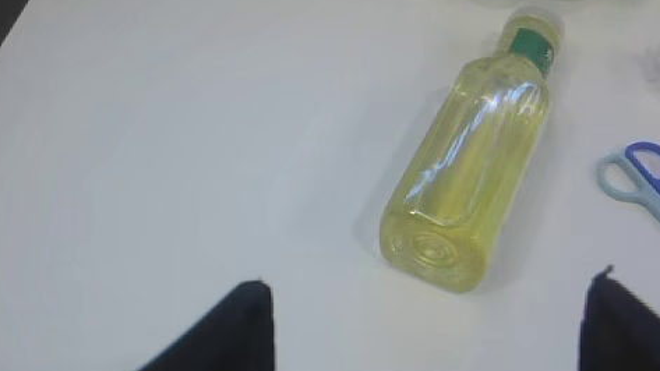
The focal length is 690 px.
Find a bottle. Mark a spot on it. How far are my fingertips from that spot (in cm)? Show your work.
Where the fingertips would meet: pixel (428, 326), depth ≈ 12.0 cm
Bottle: pixel (456, 190), depth ≈ 35.8 cm
Forward = object depth − fingertip depth = 35.8 − 12.0 = 23.8 cm
Right of the fingertips ≈ 2.0 cm
Down from the fingertips ≈ -0.8 cm
Straight-line distance = √(forward² + right² + down²) = √(23.8² + 2.0² + (-0.8)²) = 23.9 cm
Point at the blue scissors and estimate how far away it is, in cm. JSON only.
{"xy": [655, 193], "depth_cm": 43.0}
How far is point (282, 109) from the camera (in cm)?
46.0
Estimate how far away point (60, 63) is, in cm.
47.4
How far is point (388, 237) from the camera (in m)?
0.371
